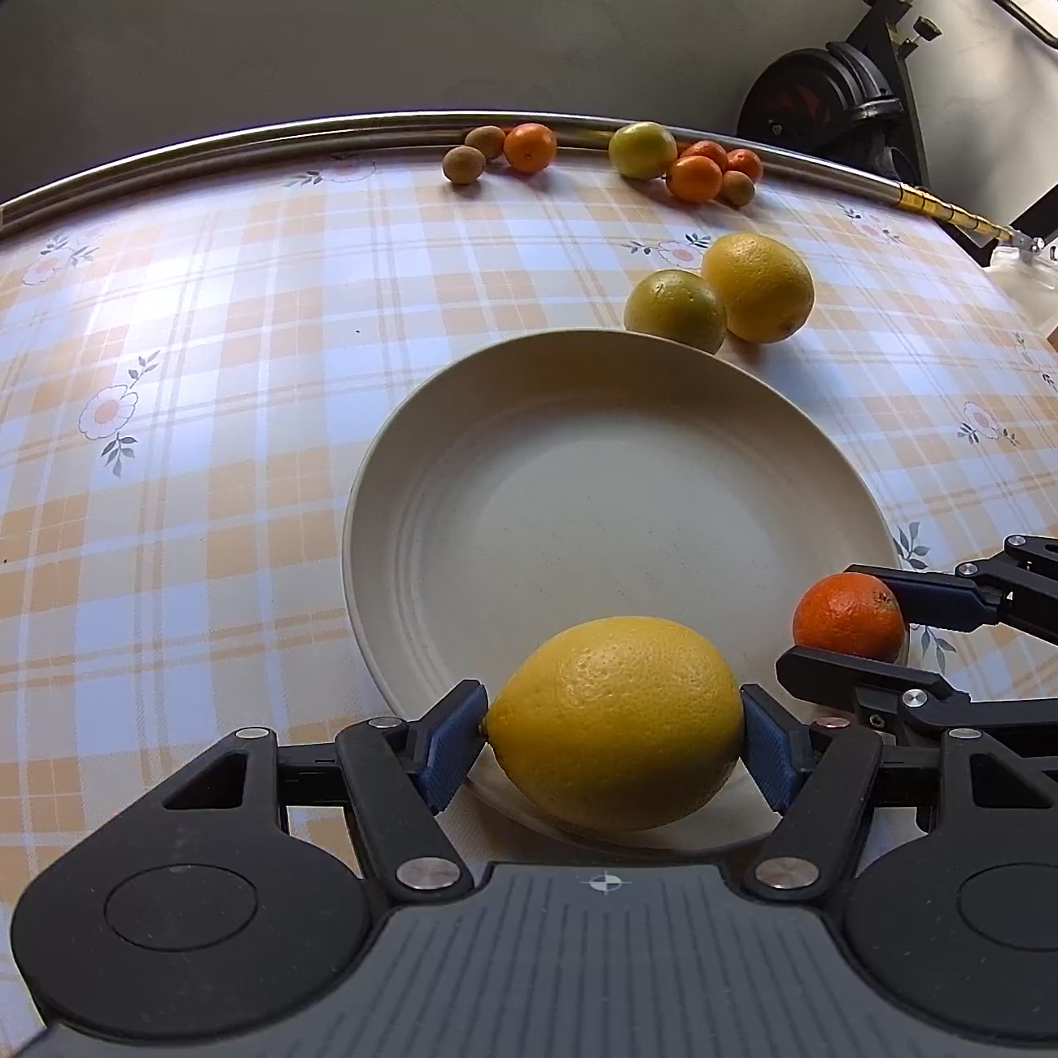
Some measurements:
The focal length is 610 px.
- gripper opening for the yellow lemon at (x=616, y=729): 0.06 metres
- closer: the cream plate or the yellow lemon at (x=616, y=729): the yellow lemon
